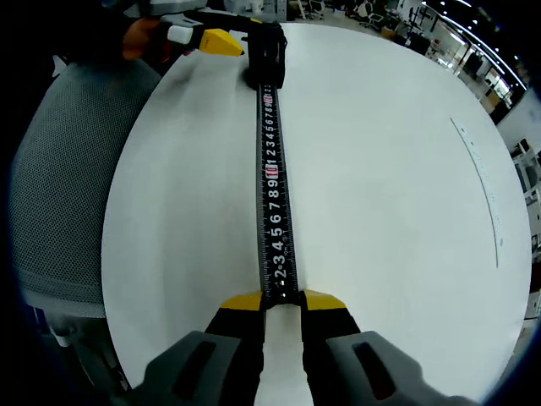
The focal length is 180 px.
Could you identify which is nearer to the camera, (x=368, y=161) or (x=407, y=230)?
(x=407, y=230)

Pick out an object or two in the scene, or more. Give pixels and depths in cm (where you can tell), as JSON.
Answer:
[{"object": "case", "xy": [269, 52]}, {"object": "blade", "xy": [272, 194], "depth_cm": 13.4}]

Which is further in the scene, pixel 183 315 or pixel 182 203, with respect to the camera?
pixel 182 203

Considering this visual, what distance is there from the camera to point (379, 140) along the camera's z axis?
6.61 inches

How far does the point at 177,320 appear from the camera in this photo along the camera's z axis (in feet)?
0.39

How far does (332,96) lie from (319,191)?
0.463 feet

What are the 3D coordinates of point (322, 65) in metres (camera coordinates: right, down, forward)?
(0.075, -0.235, 0.219)

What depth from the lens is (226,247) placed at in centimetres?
13.9

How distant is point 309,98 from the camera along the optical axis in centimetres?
18.9

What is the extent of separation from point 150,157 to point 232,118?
112mm

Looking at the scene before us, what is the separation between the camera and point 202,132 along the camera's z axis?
17.8cm

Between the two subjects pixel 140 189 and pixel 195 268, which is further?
pixel 140 189

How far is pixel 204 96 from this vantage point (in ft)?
0.66

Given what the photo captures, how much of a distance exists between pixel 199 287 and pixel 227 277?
0.089 ft

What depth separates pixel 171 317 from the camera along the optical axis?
4.71 inches

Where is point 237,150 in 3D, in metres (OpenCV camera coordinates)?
(-0.039, -0.056, 0.167)

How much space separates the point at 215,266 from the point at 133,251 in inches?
3.91

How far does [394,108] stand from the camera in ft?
0.62
